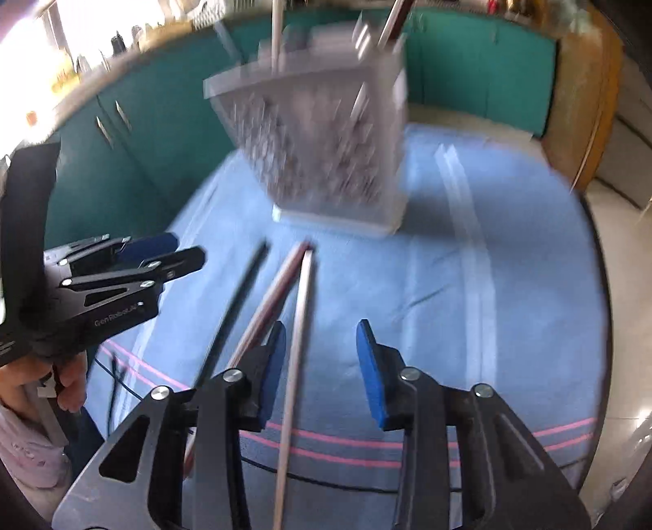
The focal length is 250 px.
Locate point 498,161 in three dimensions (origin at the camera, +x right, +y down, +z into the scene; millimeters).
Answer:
(220, -129, 237)

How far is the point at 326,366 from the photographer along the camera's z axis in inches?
6.76

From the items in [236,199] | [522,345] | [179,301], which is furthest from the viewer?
[236,199]

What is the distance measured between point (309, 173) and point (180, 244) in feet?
0.64

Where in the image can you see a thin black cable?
(340, 486)

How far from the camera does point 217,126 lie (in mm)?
678

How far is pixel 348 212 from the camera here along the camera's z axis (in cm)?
22.7

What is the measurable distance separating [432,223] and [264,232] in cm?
17.1

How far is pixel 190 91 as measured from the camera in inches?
20.96

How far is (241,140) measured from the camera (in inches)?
7.61

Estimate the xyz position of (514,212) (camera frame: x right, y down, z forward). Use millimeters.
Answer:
(201, -55, 203)

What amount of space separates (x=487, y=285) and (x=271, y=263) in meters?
0.20

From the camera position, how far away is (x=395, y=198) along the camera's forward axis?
0.686 ft

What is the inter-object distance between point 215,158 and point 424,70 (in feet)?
4.50

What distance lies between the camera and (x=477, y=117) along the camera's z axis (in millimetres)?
1200

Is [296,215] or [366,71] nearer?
[366,71]

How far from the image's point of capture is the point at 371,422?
14.2 centimetres

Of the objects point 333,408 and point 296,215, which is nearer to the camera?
point 333,408
